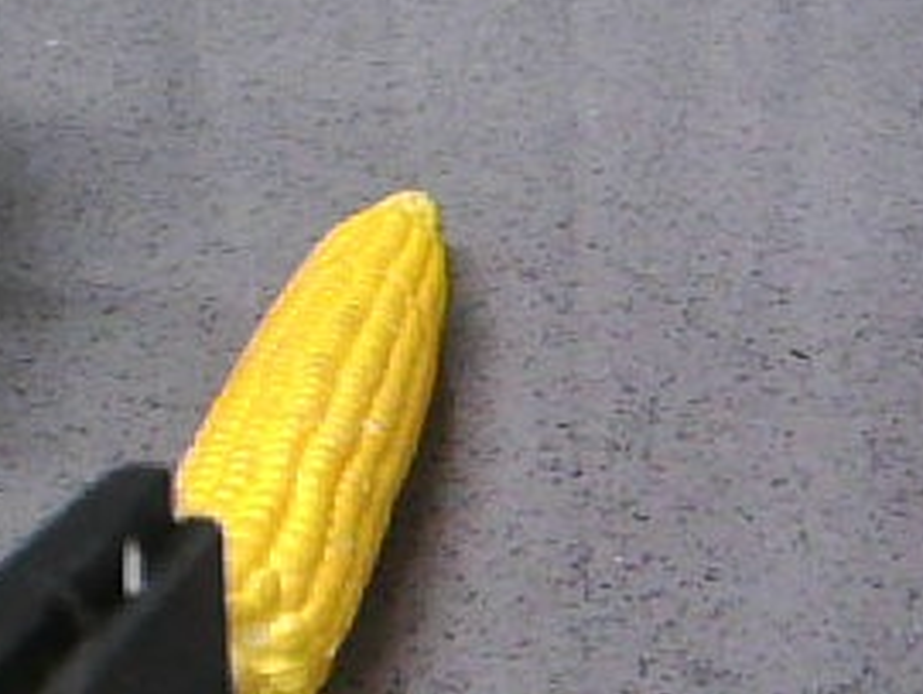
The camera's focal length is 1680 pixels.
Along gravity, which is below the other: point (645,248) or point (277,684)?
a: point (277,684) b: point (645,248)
b
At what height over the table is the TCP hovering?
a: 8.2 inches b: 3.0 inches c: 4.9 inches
a
